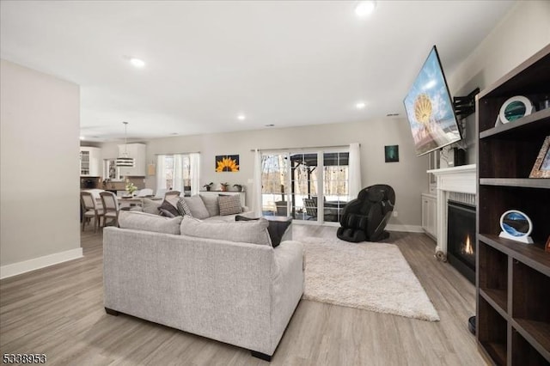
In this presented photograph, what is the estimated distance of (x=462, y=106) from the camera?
2.64 m

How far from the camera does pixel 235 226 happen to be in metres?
1.58

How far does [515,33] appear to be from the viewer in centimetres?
188

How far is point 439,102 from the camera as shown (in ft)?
7.53

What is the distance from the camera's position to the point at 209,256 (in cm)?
153

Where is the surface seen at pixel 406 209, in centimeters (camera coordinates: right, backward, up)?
(297, -504, -59)

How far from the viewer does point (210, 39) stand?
88.4 inches

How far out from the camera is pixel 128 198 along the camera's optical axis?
5223 mm

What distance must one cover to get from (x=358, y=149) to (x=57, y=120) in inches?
216

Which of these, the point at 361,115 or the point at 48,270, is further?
the point at 361,115

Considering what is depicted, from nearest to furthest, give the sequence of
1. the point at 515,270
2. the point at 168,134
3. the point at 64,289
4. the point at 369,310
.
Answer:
the point at 515,270, the point at 369,310, the point at 64,289, the point at 168,134

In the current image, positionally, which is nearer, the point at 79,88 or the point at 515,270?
the point at 515,270

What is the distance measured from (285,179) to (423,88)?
395cm

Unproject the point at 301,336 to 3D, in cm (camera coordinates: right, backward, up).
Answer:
(20, -167, -114)

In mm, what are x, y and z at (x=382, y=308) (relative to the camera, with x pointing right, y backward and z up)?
(963, -1996, -1116)

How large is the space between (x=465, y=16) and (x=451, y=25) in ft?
0.36

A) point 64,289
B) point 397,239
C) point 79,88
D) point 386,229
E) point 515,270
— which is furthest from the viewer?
point 386,229

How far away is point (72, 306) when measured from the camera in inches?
81.3

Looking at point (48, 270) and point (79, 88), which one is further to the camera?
point (79, 88)

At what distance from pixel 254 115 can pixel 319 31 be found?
2.89 metres

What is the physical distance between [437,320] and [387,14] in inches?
102

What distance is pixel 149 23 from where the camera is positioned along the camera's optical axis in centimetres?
202

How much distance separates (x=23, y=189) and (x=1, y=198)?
220mm
